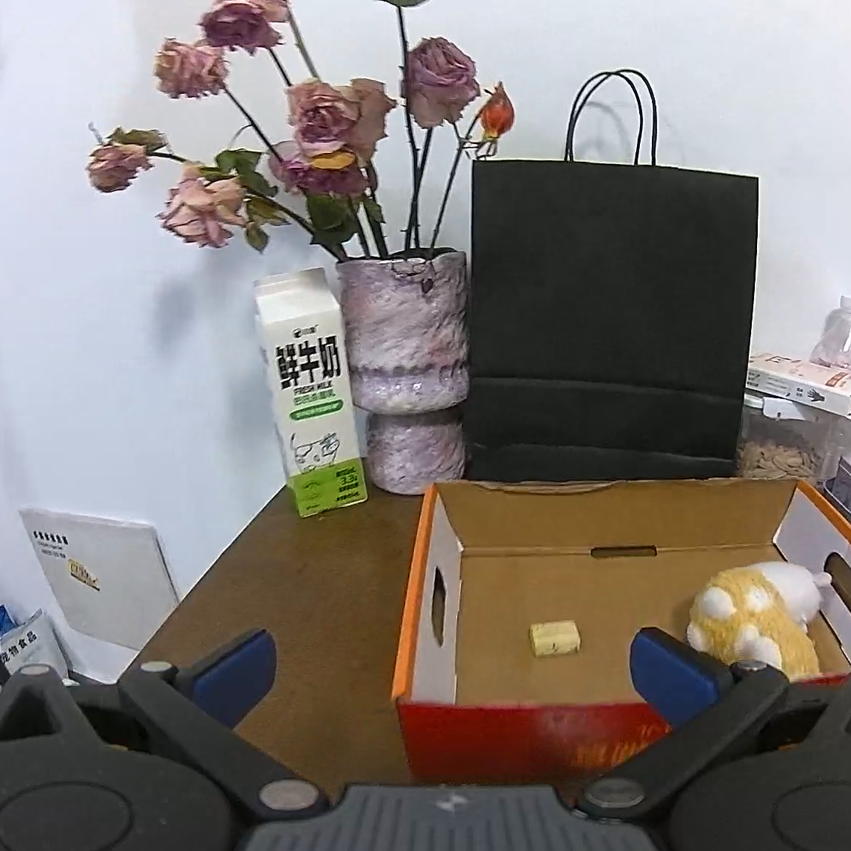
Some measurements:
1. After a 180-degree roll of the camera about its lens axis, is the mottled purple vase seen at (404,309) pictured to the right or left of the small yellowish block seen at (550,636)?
right
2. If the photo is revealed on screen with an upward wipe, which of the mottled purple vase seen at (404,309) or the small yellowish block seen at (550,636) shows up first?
the small yellowish block
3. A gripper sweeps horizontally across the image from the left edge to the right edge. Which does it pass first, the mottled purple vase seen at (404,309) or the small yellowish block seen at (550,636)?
the mottled purple vase
